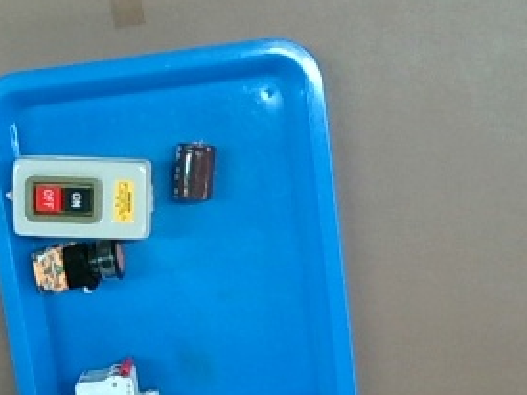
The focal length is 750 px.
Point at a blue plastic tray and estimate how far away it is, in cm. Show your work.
Position in the image: (227, 309)
Endpoints: (1, 289), (337, 244)
Size in pixels = sqrt((337 - 1)**2 + (289 - 244)**2) = 339 px
Real size ~ 26.0 cm
Distance = focal length * real size / size in pixels = 750 * 26.0 / 339 = 57.5 cm
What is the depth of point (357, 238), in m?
0.598
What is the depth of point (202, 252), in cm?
59.7
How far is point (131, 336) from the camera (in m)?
0.607
